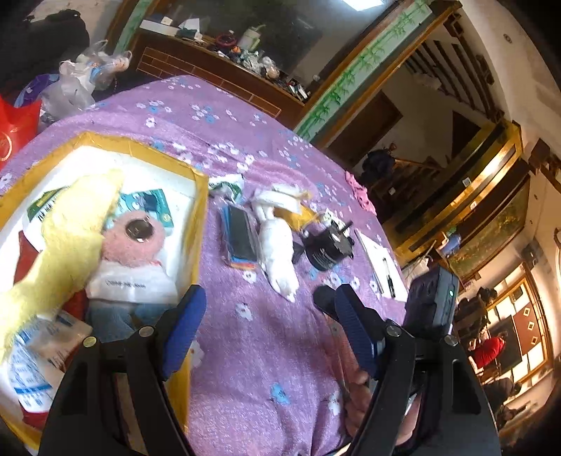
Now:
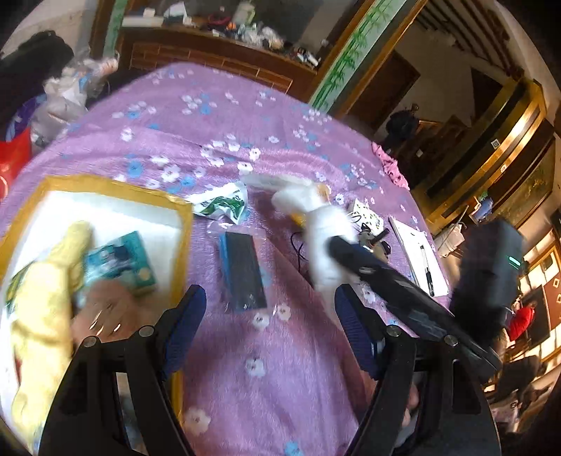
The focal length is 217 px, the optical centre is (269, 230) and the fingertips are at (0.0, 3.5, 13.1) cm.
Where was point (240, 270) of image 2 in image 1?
[237, 235]
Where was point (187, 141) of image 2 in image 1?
[198, 138]
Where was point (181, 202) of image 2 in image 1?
[201, 174]
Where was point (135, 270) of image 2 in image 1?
[159, 213]
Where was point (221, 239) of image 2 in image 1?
[224, 210]
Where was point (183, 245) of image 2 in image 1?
[198, 206]
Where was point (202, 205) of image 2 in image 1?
[210, 186]
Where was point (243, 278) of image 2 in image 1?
[239, 241]
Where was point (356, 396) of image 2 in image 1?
[331, 357]
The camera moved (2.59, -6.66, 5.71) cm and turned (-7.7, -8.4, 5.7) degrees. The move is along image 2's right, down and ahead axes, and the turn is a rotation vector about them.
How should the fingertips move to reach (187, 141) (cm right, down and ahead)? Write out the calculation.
Match in image 1: (198, 138)
Lens distortion: large, but it has little effect on this depth
With the camera's turn undone = (198, 138) rotated by (7.7, 8.4, -5.7) degrees = (218, 112)
Disparity in x = 218 - 187 = 31 px
Pixels from centre = 218 - 269 = -51 px
Depth = (focal length × move right - pixels from centre × move ahead) / disparity = (217 × 2.59 - (-51) × 5.71) / 31 = (562.03 - (-291.21)) / 31 = 853.24 / 31 = 27.5 cm
Right of the camera ≈ -11.8 cm
Down from the camera ≈ -12.7 cm
From the fingertips = (right, down, depth) - fingertips = (-11.8, -12.7, 27.5) - (0.0, 3.5, 13.1) = (-11.8, -16.2, 14.4) cm
Between the fingers? no
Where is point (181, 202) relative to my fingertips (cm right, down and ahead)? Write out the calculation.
Match in image 1: (201, 174)
Lens distortion: small
With the camera's turn undone = (201, 174) rotated by (7.7, 8.4, -5.7) degrees = (226, 150)
Disparity in y = 150 - 202 = -52 px
Pixels from centre = 150 - 230 = -80 px
Depth = (focal length × move down - pixels from centre × move ahead) / disparity = (217 × (-6.66) - (-80) × 5.71) / (-52) = (-1445.22 - (-456.8)) / (-52) = -988.42 / (-52) = 19.0 cm
Right of the camera ≈ -8.3 cm
Down from the camera ≈ -2.7 cm
From the fingertips = (right, down, depth) - fingertips = (-8.3, -2.7, 19.0) - (0.0, 3.5, 13.1) = (-8.3, -6.2, 5.9) cm
Between the fingers? no
